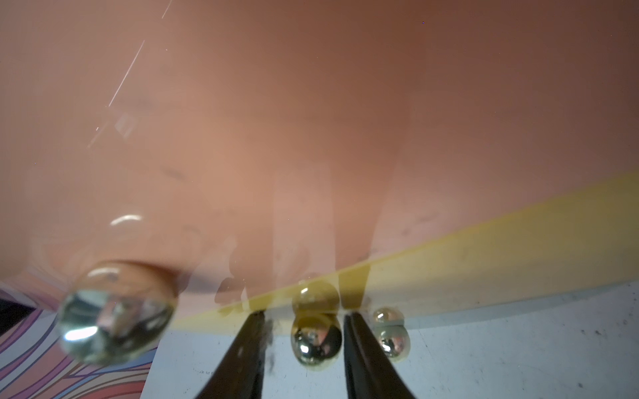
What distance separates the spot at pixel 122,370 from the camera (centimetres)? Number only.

53.0

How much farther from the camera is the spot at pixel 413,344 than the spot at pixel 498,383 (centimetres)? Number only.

4.1

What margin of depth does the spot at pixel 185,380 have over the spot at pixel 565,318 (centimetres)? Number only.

26.3

